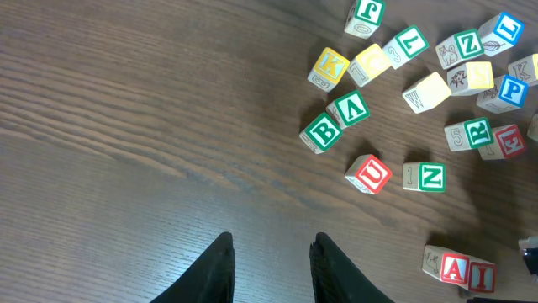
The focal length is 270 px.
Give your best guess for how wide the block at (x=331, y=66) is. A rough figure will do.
I'd put it at 3 centimetres.

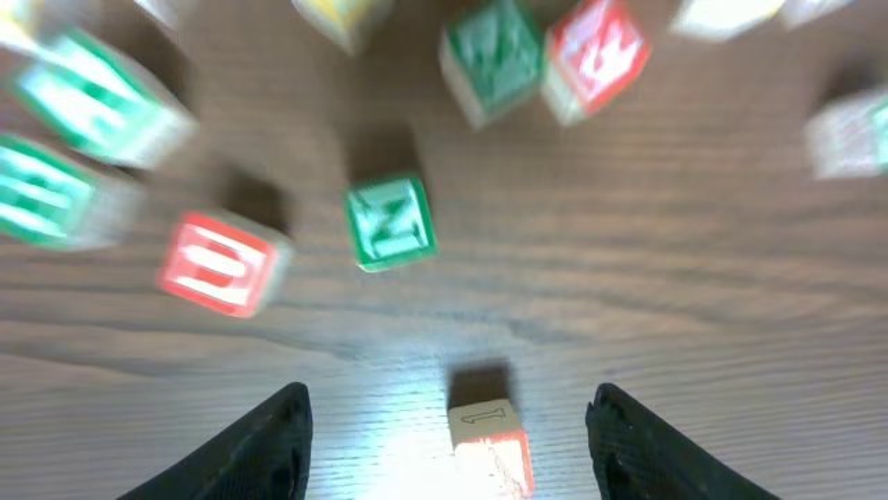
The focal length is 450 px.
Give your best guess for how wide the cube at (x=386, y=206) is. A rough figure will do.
I'd put it at 3 centimetres.

